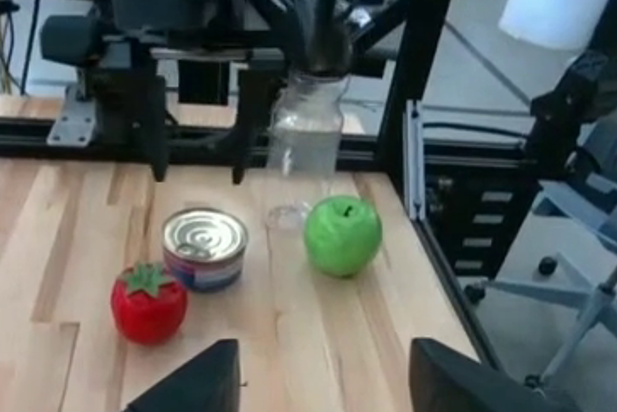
Does the can at pixel [203, 230] measure narrower than 20 centimeters?
yes
For horizontal centring in the photo, must the can at pixel [203, 230] travel left or right?
right
With the gripper camera fixed, should the tomato at pixel [147, 291] be shifted right or left to centre it horizontally?
right
I need to know whether the tomato at pixel [147, 291] is too wide for fingers that open to 9.6 centimeters. Is it?
no
